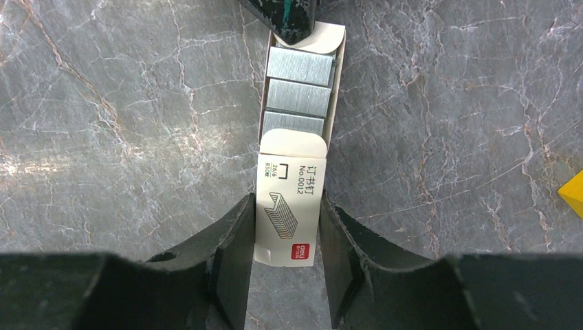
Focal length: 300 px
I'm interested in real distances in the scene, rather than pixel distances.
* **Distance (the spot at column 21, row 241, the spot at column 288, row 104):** 162 mm.
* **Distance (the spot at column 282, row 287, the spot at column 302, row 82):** 112 mm.
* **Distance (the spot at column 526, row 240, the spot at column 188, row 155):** 186 mm.
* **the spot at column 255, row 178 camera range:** 150 mm.
